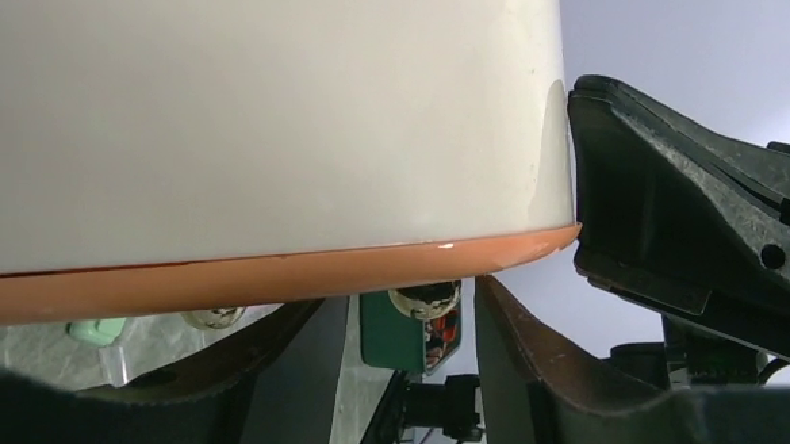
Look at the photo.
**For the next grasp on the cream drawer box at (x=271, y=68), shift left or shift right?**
Left.

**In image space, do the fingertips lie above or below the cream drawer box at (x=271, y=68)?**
Below.

